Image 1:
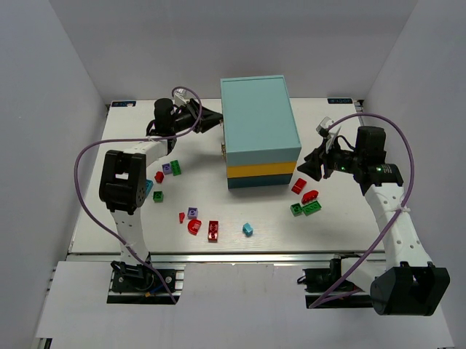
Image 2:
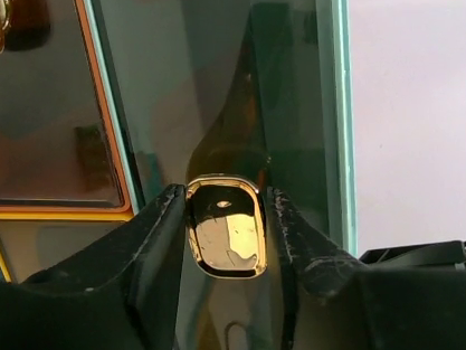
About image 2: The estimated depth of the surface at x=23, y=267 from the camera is 19.9 cm.
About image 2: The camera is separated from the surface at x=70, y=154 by 16.5 cm.
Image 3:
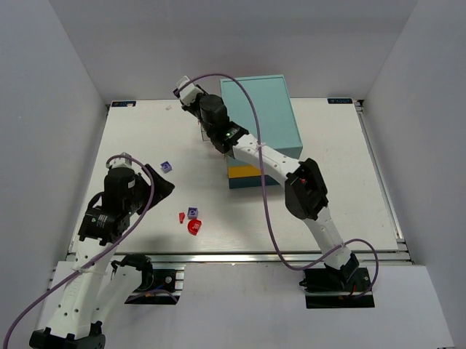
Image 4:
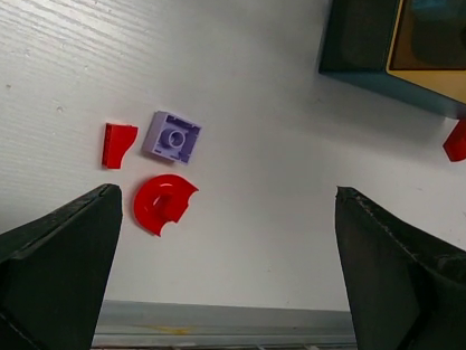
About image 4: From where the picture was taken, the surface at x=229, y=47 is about 36.1 cm away.
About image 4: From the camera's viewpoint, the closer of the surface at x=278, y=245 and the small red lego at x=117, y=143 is the small red lego at x=117, y=143.
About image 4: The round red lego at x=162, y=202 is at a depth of 34.5 cm.
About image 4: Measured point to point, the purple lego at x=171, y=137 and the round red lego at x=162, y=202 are 5.0 cm apart.
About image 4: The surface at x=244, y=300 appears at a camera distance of 41.9 cm.
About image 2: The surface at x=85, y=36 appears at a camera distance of 14.3 cm.
